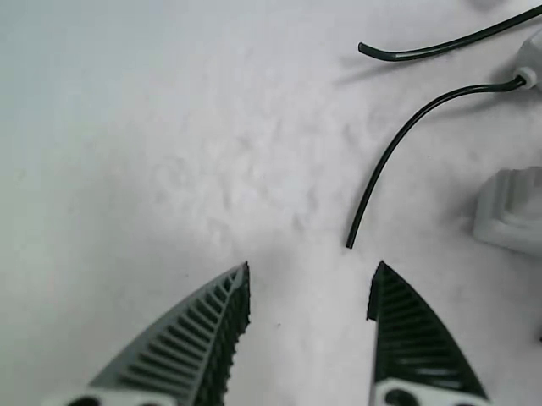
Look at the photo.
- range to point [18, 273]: 0.187 metres.
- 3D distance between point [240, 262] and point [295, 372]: 0.050 metres.
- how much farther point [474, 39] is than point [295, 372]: 0.030 metres.
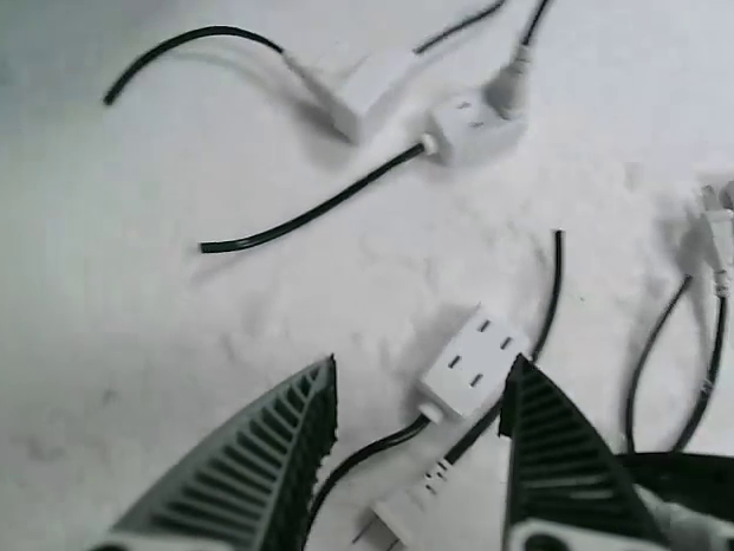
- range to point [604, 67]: 0.261 metres.
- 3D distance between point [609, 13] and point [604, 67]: 0.030 metres.
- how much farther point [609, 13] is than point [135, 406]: 0.036 metres.
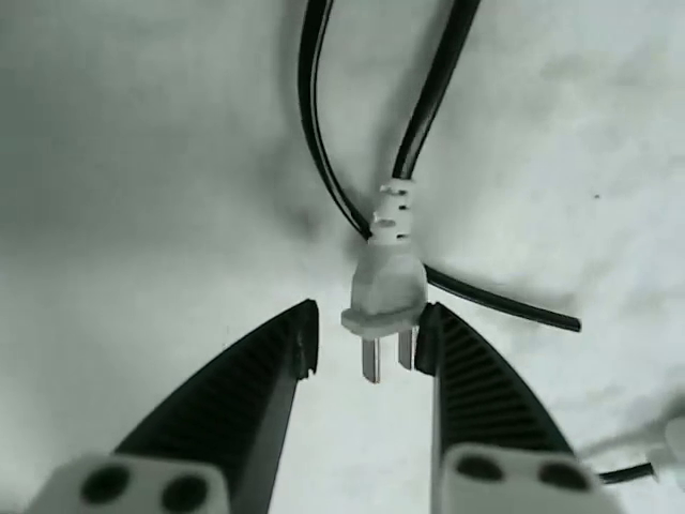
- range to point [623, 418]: 0.161 metres.
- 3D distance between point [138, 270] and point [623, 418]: 0.161 metres.
